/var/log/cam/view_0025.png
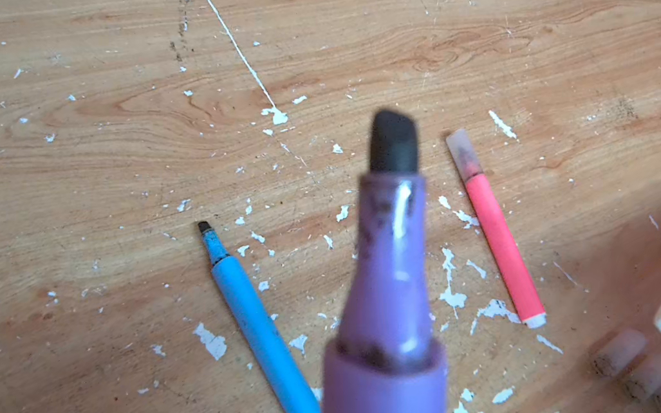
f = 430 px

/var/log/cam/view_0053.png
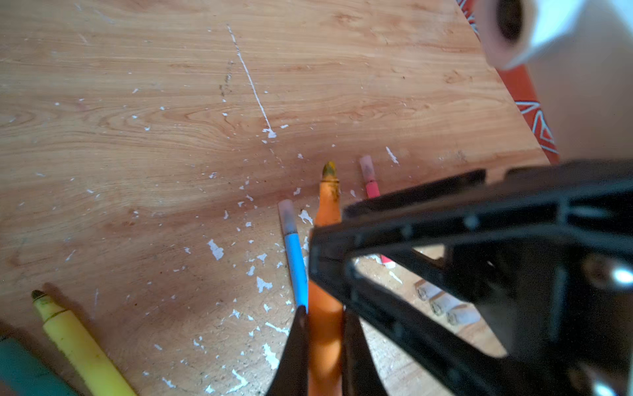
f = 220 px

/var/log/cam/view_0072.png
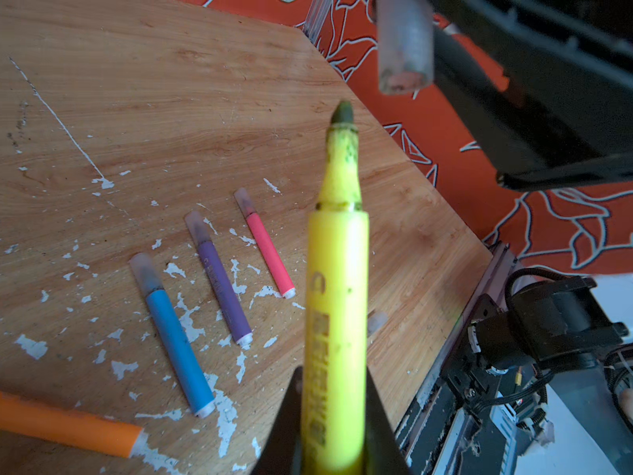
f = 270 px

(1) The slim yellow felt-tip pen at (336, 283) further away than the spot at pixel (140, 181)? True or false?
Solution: False.
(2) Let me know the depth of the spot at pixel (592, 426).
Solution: 16.0 in.
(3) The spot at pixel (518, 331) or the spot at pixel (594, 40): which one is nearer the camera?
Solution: The spot at pixel (594, 40).
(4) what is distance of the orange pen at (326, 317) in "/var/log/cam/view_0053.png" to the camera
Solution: 3.3 in.
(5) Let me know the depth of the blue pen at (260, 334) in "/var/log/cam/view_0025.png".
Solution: 8.7 in.
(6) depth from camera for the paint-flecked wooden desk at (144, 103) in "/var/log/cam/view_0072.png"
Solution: 13.1 in.
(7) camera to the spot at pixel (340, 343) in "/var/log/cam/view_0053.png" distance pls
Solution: 3.2 in.
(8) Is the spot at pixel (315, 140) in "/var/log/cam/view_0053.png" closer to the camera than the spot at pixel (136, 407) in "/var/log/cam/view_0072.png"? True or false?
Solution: False.
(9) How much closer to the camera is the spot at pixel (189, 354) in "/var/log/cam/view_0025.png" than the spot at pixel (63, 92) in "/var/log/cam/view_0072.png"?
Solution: 2.6 in.
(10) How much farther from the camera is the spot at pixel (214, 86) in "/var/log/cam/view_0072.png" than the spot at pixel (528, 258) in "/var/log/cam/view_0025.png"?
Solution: 4.9 in.
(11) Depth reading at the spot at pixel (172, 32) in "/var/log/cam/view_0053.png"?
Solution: 11.1 in.
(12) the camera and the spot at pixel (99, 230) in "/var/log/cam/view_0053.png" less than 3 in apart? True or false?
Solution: False.
